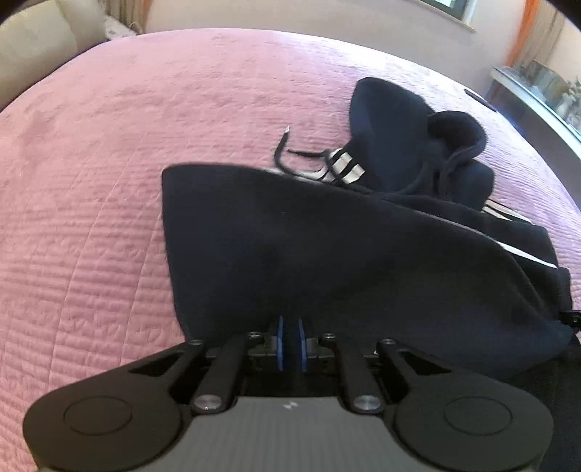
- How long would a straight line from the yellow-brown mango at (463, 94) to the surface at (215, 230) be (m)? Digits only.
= yellow-brown mango not visible
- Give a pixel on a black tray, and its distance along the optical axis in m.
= black tray not found
- Point to the pink quilted bed, then give the depth in m.
= (145, 145), 0.271 m
